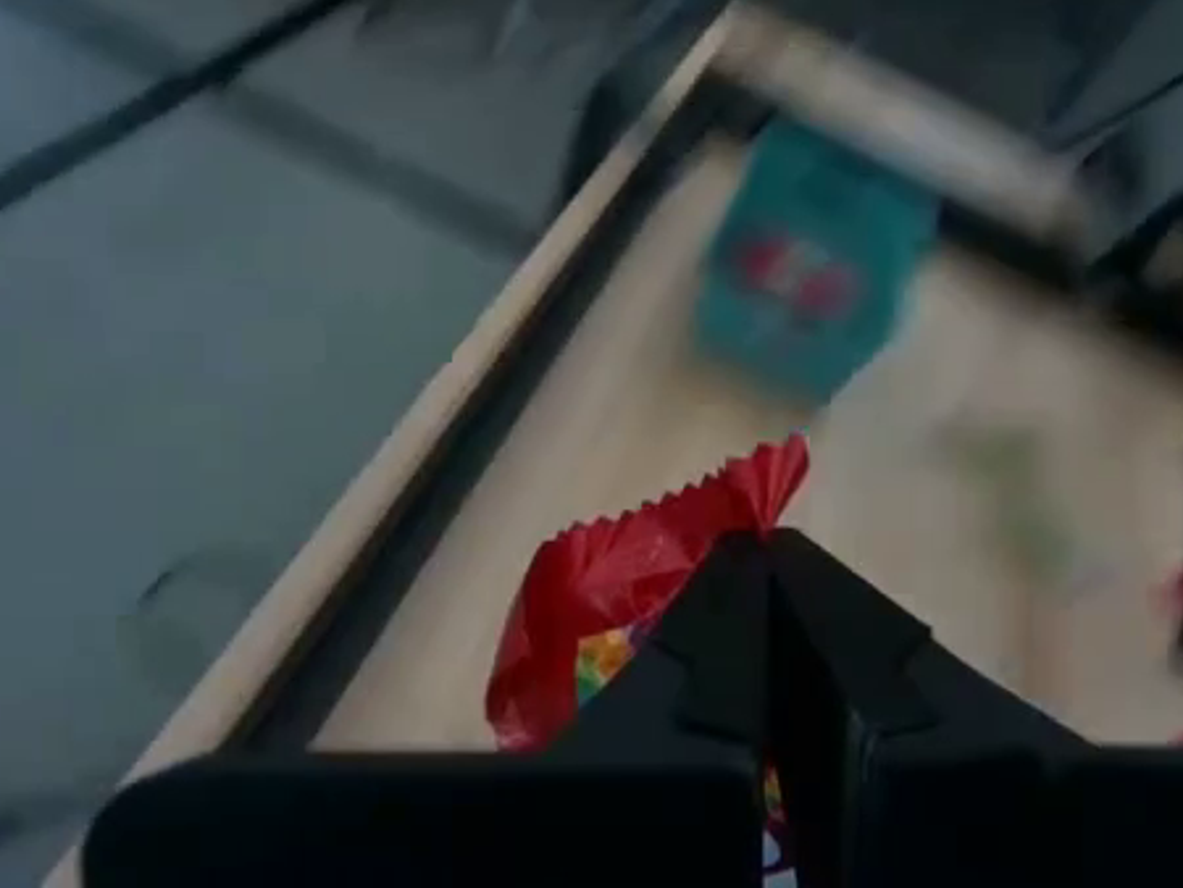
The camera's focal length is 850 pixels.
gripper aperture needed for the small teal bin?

about 99 mm

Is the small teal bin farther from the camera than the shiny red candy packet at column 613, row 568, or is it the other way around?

the small teal bin

